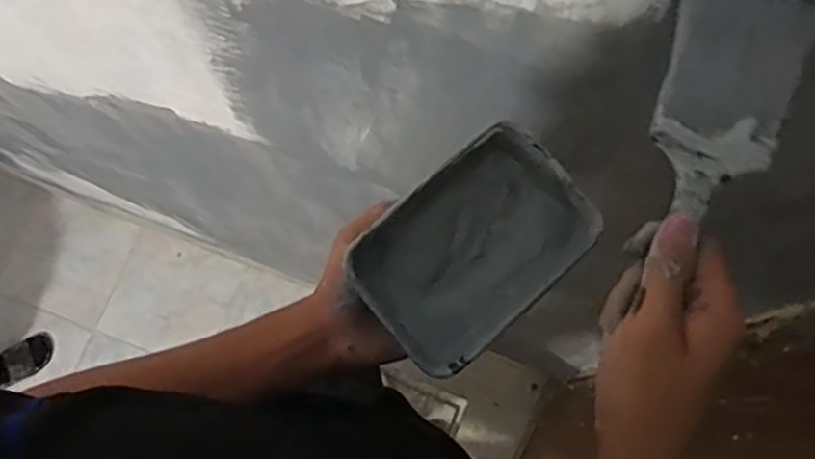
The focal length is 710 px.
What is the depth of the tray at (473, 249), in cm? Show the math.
Edge pixels: (384, 326), (560, 164)
Actual size ~ 17.6 cm
Apparent size = sqrt((560 - 384)**2 + (326 - 164)**2) = 239 px
Depth = focal length * actual size / apparent size = 710 * 17.6 / 239 = 52.3 cm
